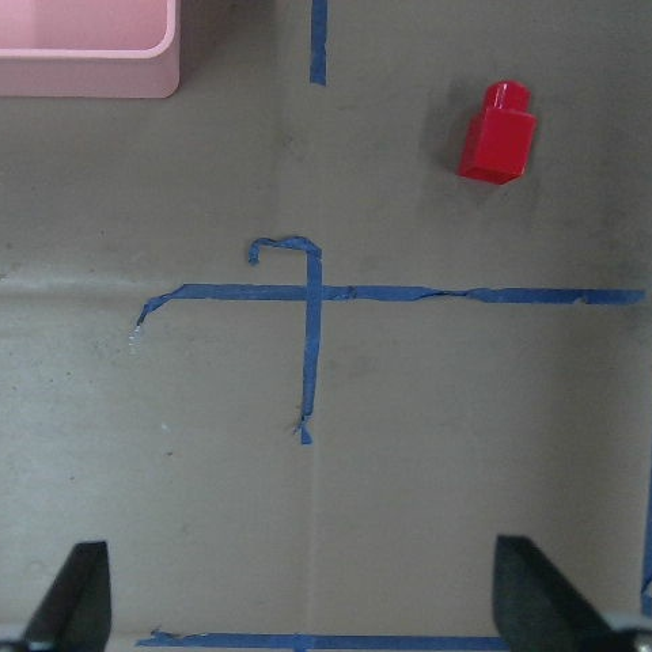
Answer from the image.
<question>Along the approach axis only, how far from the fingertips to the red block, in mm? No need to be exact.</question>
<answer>That'd be 241 millimetres.</answer>
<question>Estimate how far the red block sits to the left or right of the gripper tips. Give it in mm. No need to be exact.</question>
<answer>Probably 140 millimetres to the right.</answer>
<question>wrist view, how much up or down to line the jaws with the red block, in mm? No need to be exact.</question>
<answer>152 millimetres up in the tool frame.</answer>
